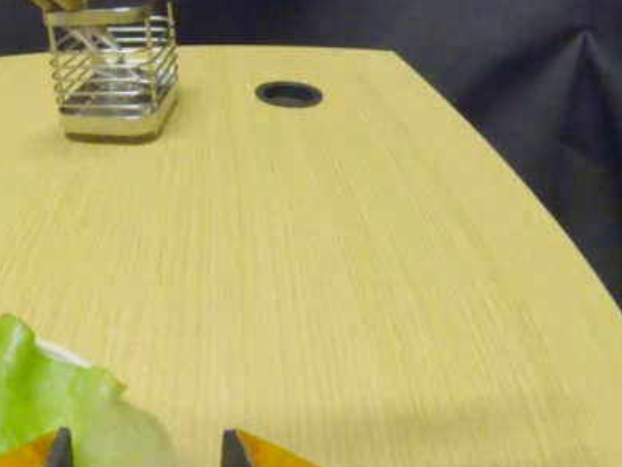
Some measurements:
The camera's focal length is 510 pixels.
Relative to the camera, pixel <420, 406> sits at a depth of nineteen centimetres.
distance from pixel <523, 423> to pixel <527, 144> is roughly seventy-two centimetres
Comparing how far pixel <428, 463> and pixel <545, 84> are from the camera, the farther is pixel <545, 84>.
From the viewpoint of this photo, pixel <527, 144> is eighty centimetres away.
